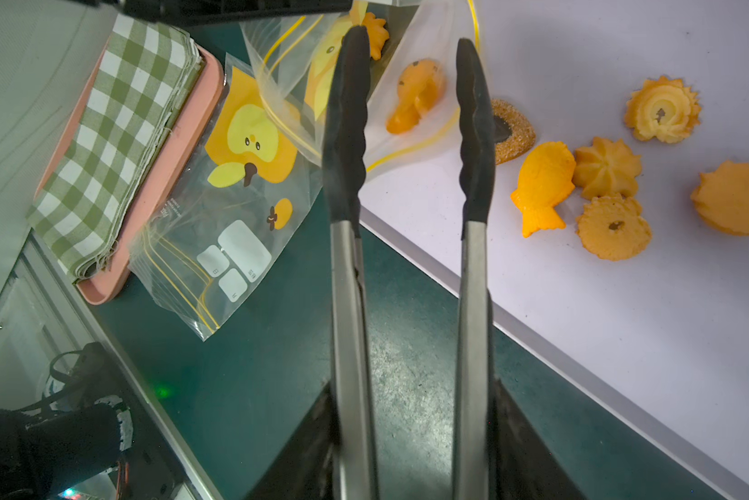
[INFO] required vertical gripper shift to the orange cookie, wrist frame: Up 6.5cm.
[INFO] the orange cookie depth (from camera): 25.6cm.
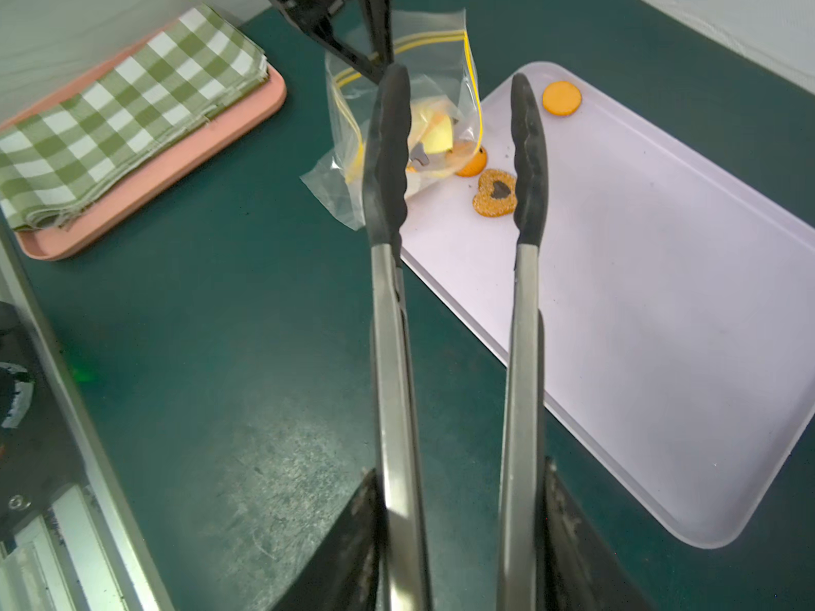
[INFO] required vertical gripper shift to the heart cookie at (495, 192), wrist frame: Up 1.7cm.
[INFO] the heart cookie at (495, 192) depth (from camera): 35.2cm.
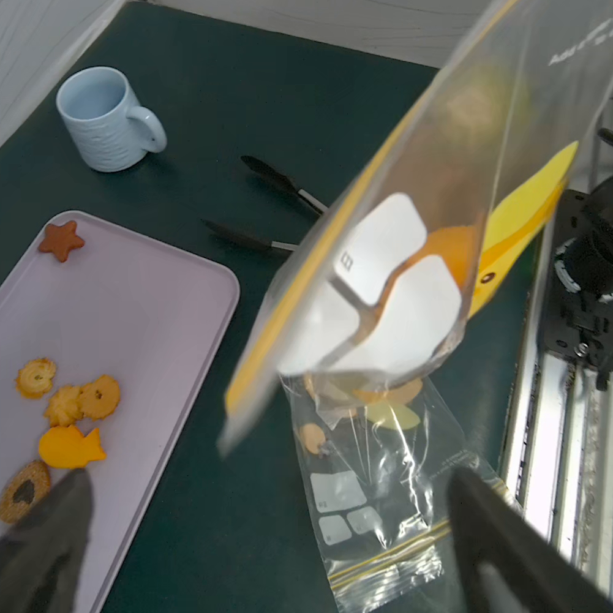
[INFO] the lilac tray at (133, 302) depth (from camera): 46.9cm.
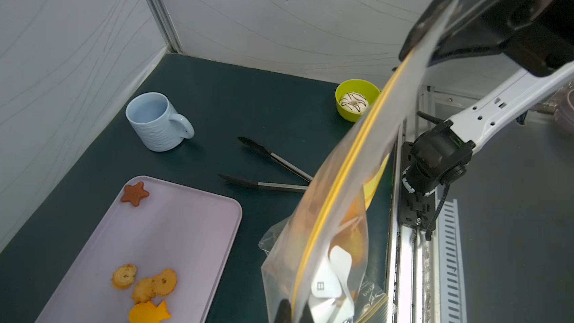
[INFO] the lilac tray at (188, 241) depth (from camera): 44.1cm.
